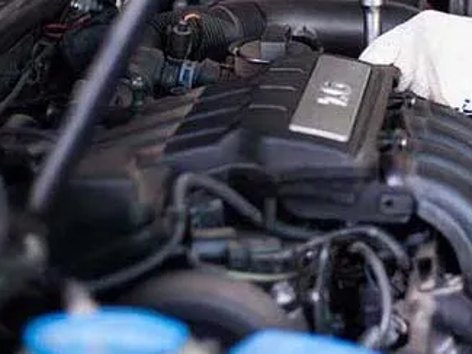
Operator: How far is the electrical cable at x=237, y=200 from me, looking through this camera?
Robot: Estimated at 165 cm.
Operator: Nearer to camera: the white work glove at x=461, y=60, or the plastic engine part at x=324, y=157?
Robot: That would be the plastic engine part.
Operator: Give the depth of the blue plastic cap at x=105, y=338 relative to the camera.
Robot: The depth is 142 cm.
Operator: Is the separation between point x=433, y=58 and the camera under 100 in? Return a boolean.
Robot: true
